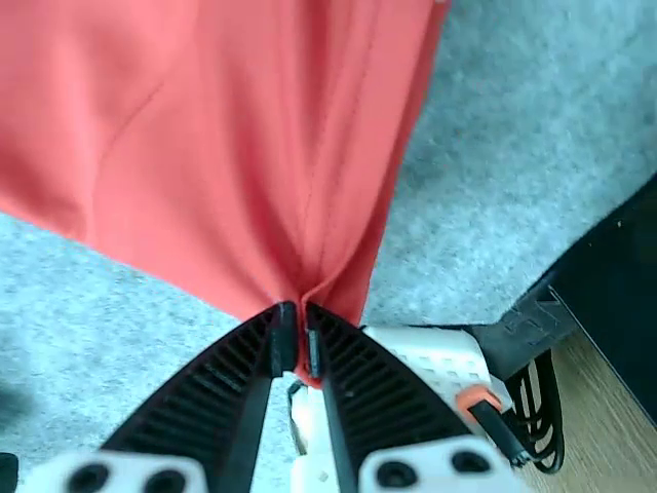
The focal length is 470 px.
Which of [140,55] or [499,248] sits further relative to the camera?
[499,248]

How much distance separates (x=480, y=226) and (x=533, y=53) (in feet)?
0.234

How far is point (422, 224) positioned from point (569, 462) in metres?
0.220

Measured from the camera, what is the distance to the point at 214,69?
16.4 centimetres

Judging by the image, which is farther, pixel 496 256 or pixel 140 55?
pixel 496 256

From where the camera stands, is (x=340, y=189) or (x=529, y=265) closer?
(x=340, y=189)

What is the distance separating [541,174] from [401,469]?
16.0 centimetres

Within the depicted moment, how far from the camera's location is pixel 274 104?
0.546 ft

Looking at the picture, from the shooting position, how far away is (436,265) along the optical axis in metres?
0.215

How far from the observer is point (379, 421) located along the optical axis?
8.7cm

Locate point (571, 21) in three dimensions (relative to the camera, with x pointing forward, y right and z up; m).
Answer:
(0.169, 0.092, 0.080)

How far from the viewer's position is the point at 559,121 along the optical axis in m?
0.185

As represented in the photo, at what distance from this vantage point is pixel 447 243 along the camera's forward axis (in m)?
0.210

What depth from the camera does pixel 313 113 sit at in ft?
0.542

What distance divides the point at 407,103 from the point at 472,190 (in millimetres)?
58

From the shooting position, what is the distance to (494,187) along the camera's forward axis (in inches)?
7.79

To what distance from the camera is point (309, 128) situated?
167 mm

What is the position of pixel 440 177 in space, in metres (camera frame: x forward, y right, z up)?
(0.195, 0.052, 0.027)

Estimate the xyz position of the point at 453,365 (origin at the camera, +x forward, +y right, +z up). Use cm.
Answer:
(22.5, 6.6, -5.9)

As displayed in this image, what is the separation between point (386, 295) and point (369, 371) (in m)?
0.123

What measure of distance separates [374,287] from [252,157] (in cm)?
8.6
